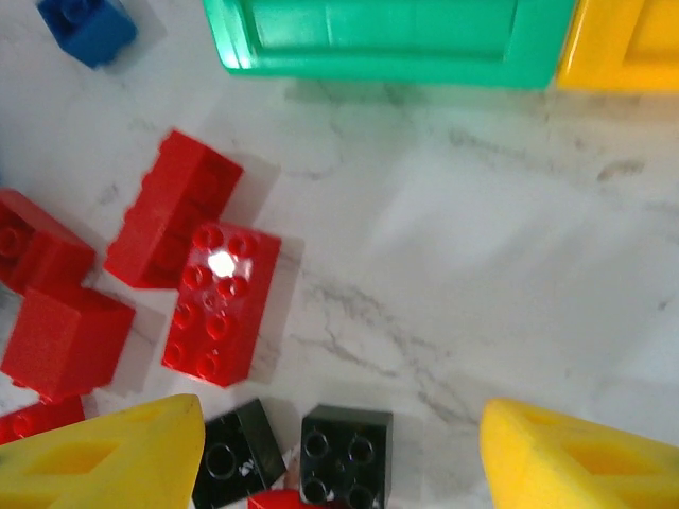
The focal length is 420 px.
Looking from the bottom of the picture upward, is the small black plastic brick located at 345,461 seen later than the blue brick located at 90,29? No.
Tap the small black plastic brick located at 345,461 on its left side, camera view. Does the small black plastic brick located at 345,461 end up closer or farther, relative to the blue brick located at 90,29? Farther.
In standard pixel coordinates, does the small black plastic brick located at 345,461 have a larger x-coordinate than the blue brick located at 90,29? Yes.
